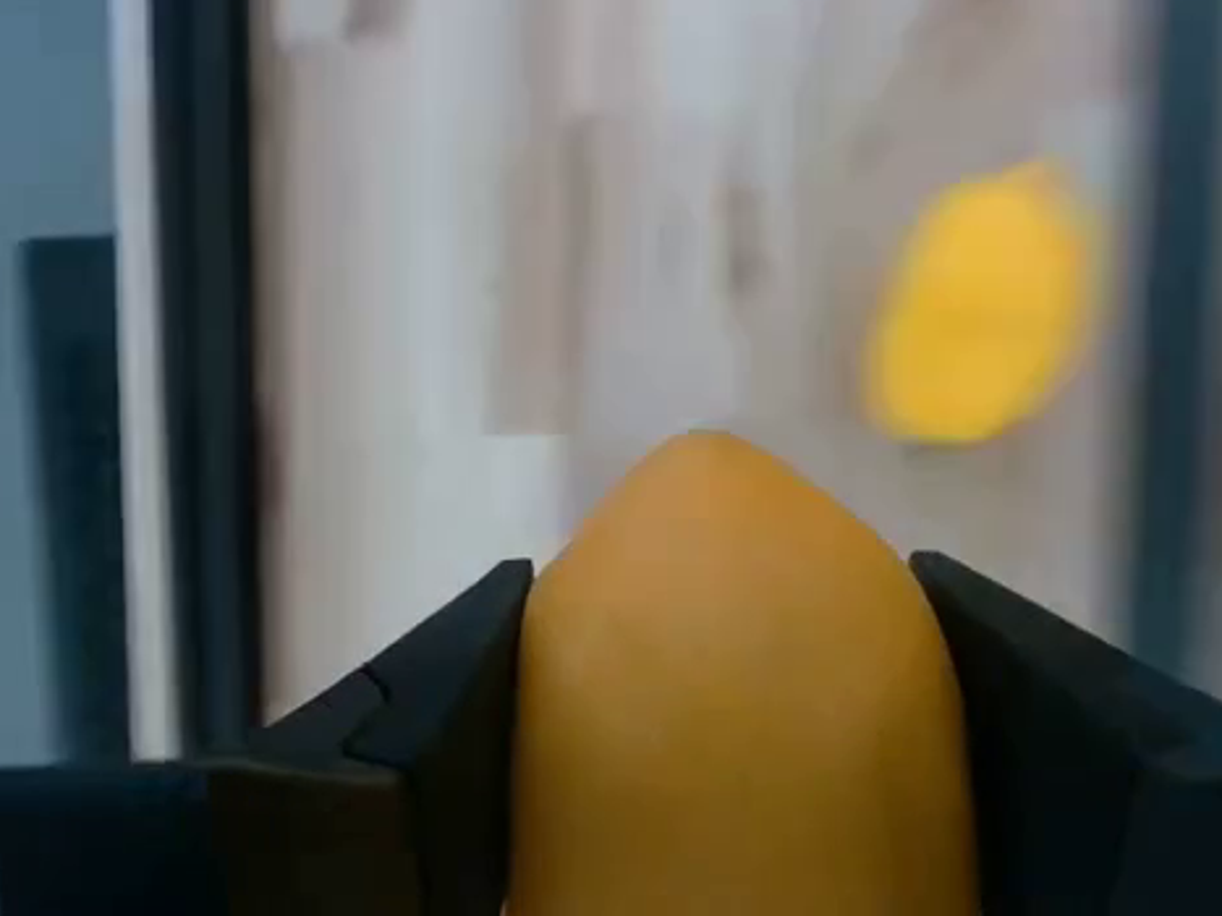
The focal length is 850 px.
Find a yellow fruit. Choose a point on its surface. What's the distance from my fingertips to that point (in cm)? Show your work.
Where the fingertips would meet: at (712, 602), depth ~ 11.0 cm
Yellow fruit: at (744, 775), depth ~ 7.6 cm
Ahead = object depth - fingertip depth = 7.6 - 11.0 = -3.4 cm
Right of the fingertips ~ 0.0 cm
Down from the fingertips ~ 1.0 cm
Straight-line distance = sqrt(ahead**2 + right**2 + down**2) = sqrt((-3.4)**2 + 0.0**2 + 1.0**2) = 3.5 cm
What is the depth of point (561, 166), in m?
0.242
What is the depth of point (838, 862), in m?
0.075
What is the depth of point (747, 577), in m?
0.084
